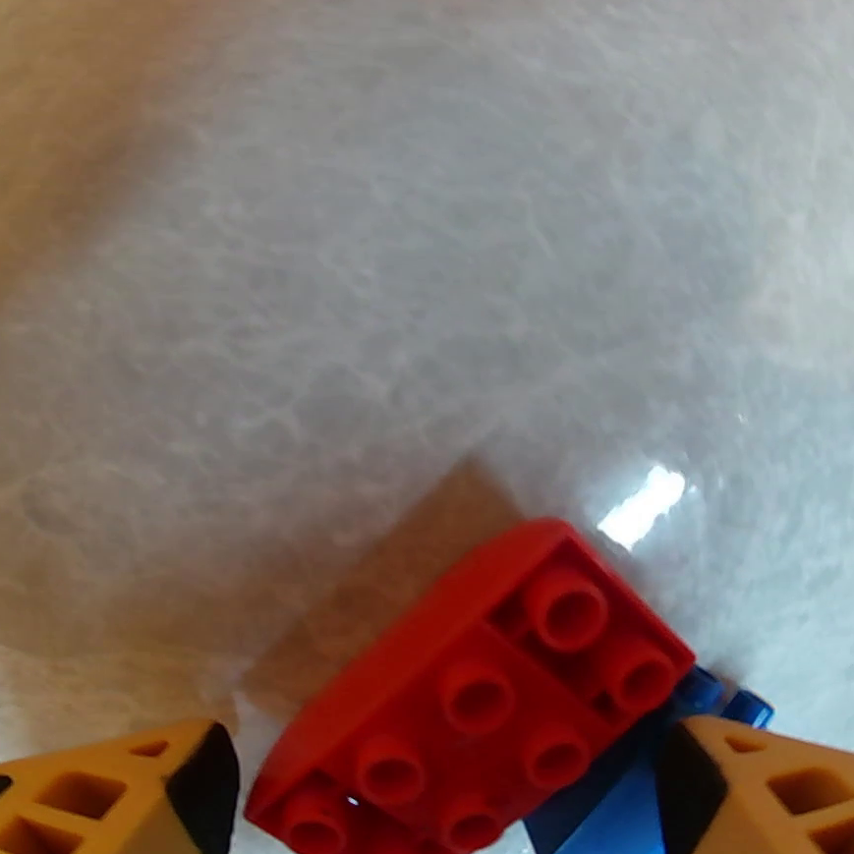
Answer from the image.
**Question:** If the photo were read like a map with north at the top, which of the blue brick seen at column 610, row 825 or the red brick seen at column 482, row 689 would be further south?
**Answer:** The blue brick

**Question:** Would it be wrong to say the blue brick seen at column 610, row 825 is in the right half of the picture?
**Answer:** No

